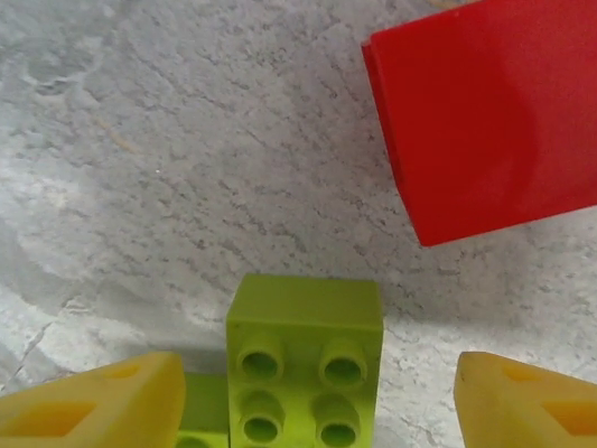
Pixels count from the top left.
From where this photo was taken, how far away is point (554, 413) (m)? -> 0.068 m
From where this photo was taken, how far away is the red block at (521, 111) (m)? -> 0.056 m
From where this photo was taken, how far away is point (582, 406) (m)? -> 0.069 m
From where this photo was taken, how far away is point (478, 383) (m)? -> 0.080 m
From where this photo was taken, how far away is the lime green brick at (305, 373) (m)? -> 0.091 m
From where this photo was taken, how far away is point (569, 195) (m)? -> 0.060 m
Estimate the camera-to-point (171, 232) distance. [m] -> 0.103 m
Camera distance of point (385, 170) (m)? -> 0.093 m
